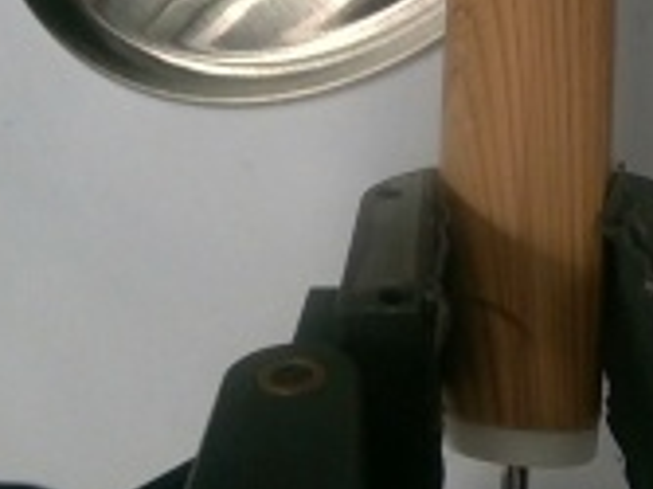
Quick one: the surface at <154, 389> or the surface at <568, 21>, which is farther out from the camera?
surface at <154, 389>
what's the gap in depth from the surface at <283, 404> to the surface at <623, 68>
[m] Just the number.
0.063
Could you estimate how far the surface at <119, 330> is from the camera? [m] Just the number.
0.168
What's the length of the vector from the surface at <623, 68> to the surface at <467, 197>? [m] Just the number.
0.054
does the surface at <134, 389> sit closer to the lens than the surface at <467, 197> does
No
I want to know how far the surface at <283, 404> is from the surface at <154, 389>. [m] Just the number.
0.098
